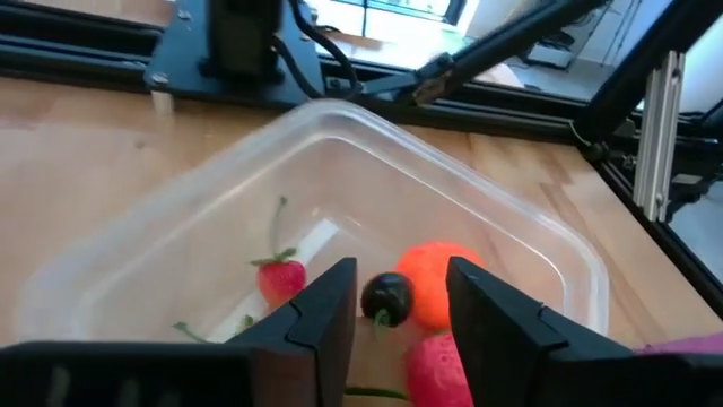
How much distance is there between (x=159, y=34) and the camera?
299mm

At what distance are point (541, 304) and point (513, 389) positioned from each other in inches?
0.70

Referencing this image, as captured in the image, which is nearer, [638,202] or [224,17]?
[224,17]

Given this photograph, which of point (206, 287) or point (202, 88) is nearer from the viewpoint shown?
point (206, 287)

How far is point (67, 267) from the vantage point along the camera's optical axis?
0.344 feet

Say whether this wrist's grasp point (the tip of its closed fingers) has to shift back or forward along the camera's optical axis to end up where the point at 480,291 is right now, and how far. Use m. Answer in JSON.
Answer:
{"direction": "back", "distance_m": 0.032}

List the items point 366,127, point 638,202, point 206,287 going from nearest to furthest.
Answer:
point 206,287, point 366,127, point 638,202

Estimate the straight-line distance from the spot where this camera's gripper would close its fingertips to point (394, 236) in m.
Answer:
0.112

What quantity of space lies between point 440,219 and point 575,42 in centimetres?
312.8

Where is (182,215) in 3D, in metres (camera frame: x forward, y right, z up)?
(0.137, -0.068, -0.003)

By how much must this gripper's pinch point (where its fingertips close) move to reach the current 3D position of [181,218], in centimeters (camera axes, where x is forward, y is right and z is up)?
(2.7, -7.9, 1.5)

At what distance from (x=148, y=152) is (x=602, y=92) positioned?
401 millimetres

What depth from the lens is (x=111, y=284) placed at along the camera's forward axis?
0.117 m

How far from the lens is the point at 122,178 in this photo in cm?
22.3

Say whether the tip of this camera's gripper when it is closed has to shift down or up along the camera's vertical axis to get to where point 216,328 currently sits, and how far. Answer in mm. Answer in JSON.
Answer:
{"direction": "down", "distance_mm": 36}

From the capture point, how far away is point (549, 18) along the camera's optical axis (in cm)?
27.5

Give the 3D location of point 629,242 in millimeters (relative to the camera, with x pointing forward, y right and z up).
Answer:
(294, 215, -28)

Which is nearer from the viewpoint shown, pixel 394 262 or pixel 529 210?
pixel 529 210

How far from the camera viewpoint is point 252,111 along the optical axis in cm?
29.1

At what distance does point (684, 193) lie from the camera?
0.420m

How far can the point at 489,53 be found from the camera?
0.287 metres

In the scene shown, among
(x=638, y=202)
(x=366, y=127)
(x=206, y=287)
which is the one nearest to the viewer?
(x=206, y=287)

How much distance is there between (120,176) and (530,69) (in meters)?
2.819

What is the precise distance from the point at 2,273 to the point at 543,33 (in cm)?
37.0

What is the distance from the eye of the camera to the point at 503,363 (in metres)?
0.067

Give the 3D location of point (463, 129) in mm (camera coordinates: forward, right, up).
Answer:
(341, 92, 73)

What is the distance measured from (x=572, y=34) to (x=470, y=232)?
308.5 cm
